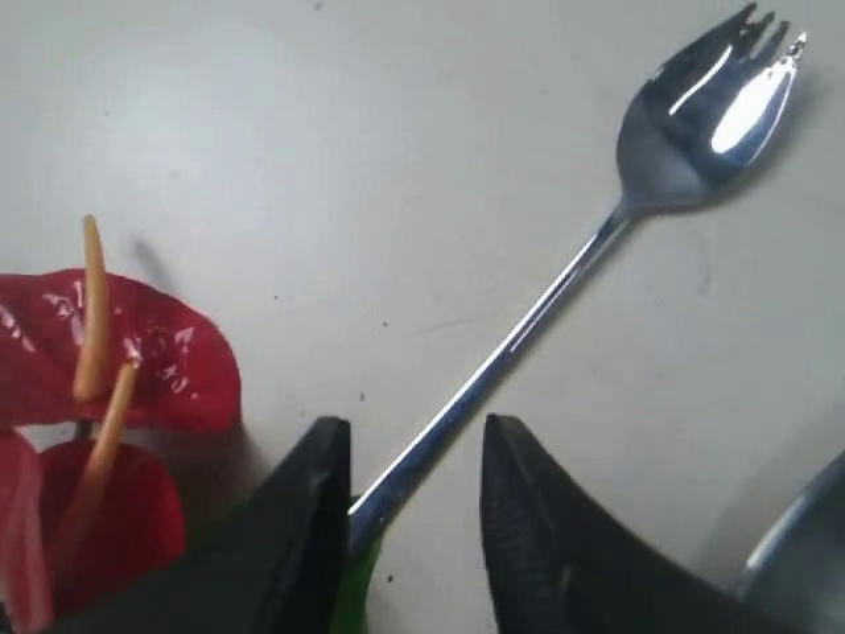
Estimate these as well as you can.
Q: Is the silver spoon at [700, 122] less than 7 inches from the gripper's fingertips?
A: Yes
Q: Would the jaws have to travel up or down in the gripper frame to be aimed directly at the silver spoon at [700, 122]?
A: Up
